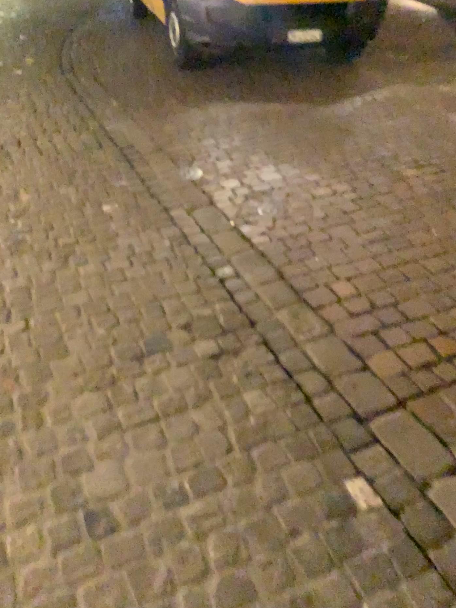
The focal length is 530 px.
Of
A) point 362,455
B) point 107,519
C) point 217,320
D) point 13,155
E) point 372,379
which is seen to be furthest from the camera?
point 13,155

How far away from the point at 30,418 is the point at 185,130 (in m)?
2.85

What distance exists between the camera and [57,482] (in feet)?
4.67

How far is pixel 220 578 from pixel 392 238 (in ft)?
5.84

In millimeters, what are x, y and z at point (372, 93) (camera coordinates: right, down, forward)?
(1283, -1865, 4675)

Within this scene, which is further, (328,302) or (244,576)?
(328,302)

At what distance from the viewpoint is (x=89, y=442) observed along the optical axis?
154 centimetres

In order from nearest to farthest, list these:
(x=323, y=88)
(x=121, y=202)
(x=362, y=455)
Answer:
1. (x=362, y=455)
2. (x=121, y=202)
3. (x=323, y=88)

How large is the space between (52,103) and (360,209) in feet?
10.4

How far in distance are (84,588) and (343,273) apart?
157cm

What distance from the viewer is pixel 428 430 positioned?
1576 millimetres

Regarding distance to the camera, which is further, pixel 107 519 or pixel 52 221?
pixel 52 221

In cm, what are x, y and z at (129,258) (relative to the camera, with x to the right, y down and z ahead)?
(-45, -21, 241)

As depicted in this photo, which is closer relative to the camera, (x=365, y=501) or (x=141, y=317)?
(x=365, y=501)

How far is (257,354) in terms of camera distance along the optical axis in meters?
1.87

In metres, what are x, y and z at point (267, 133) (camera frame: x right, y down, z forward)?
(0.28, -1.24, 3.83)

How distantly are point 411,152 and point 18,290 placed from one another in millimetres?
2575

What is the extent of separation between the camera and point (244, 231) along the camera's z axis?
8.58 feet

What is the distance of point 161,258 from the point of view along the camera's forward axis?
241 cm

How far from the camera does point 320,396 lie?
171cm

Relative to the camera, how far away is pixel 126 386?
173 centimetres

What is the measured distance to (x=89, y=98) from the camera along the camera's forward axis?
187 inches

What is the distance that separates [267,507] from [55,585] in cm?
54
